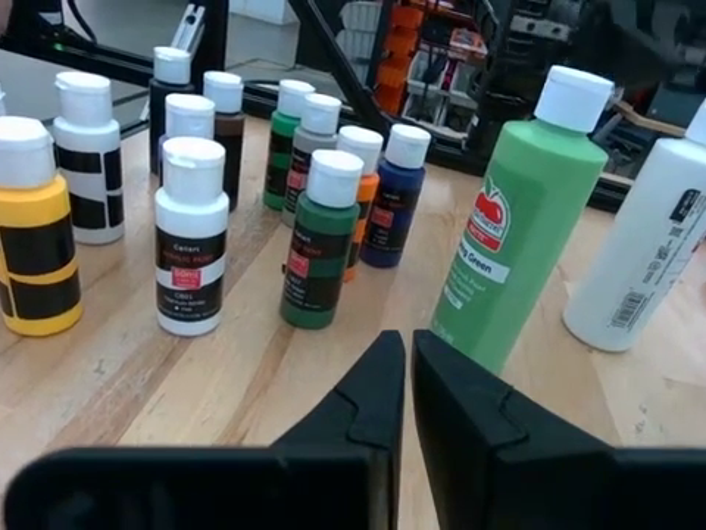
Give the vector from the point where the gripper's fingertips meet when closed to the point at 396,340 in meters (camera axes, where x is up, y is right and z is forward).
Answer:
(0.003, -0.003, -0.010)

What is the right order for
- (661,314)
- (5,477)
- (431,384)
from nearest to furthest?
1. (431,384)
2. (5,477)
3. (661,314)

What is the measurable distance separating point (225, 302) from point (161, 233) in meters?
0.072

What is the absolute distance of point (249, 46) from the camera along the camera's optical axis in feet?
13.083

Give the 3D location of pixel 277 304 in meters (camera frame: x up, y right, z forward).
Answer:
(-0.024, -0.046, 0.291)

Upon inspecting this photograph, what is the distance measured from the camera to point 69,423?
197 millimetres

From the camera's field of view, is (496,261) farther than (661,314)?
No

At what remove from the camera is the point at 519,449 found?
56 millimetres

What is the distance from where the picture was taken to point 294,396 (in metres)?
0.234

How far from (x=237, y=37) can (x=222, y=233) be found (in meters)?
4.426

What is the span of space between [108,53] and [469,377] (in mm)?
698

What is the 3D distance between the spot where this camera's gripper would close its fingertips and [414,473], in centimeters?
12.6

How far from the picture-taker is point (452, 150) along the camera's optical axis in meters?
0.575

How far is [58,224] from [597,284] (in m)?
0.310

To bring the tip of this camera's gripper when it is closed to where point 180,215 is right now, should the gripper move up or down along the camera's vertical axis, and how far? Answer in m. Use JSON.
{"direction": "up", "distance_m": 0.041}

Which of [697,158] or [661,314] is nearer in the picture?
[697,158]

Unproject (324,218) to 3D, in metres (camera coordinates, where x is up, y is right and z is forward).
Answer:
(0.023, -0.014, 0.242)

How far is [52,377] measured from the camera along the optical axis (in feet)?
0.701

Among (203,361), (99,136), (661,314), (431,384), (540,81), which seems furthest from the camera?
(540,81)

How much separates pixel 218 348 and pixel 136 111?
365 mm

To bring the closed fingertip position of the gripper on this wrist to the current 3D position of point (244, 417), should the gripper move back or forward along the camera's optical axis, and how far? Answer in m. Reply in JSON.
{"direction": "forward", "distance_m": 0.108}

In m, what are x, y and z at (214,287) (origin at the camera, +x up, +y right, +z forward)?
(-0.012, -0.071, 0.243)

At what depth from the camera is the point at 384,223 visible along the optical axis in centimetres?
33.2

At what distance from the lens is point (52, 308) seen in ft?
0.742

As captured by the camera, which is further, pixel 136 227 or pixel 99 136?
pixel 136 227

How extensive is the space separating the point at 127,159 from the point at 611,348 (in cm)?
41.1

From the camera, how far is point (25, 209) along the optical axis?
0.647 feet
